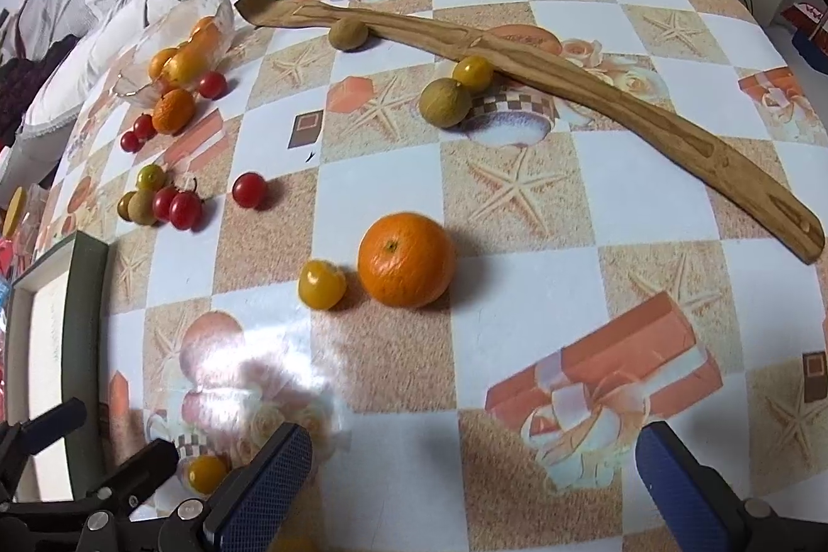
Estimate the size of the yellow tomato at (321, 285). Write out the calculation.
Actual size: about 2.1 cm
Edges: (316, 310), (328, 261)
Apparent size = sqrt((328 - 316)^2 + (310 - 261)^2) = 50 px
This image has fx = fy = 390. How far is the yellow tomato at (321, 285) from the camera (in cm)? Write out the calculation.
Distance = focal length * actual size / apparent size = 390 * 2.1 / 50 = 16.4 cm
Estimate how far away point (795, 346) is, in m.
0.144
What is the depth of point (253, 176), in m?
0.171
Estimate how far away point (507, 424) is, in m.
0.153
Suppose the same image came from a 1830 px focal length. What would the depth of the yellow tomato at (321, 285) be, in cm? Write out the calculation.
Distance = focal length * actual size / apparent size = 1830 * 2.1 / 50 = 76.9 cm
